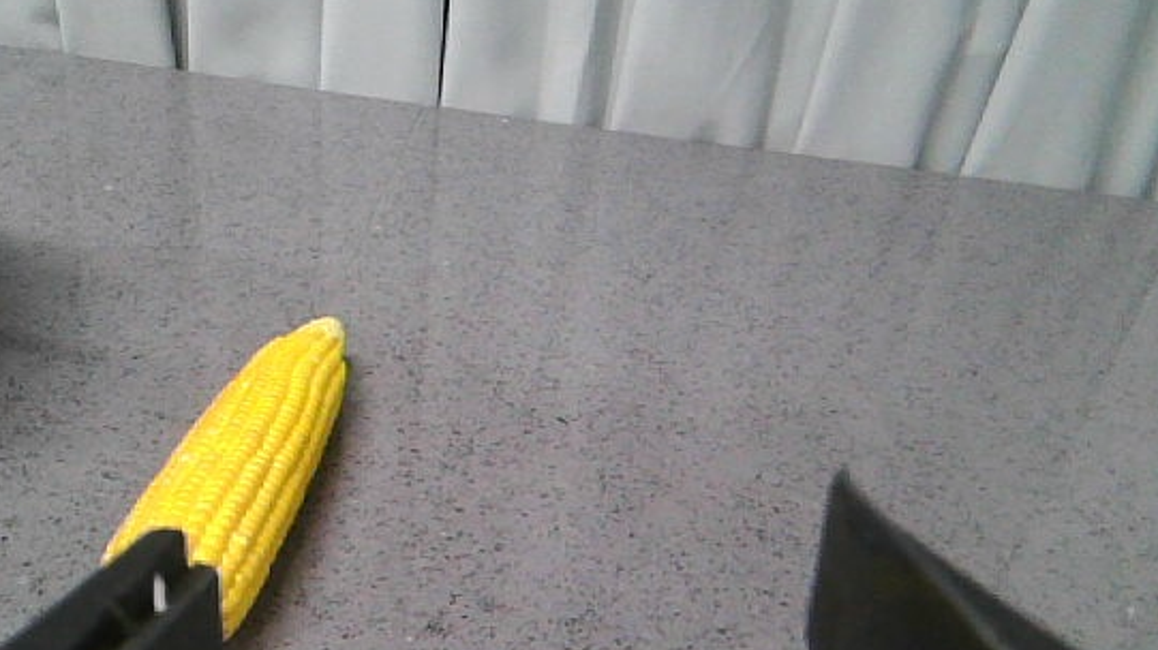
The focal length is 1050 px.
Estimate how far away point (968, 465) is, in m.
0.487
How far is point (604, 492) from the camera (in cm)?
44.4
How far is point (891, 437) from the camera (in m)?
0.499
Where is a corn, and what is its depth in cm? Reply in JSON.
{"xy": [227, 490], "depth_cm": 35.9}
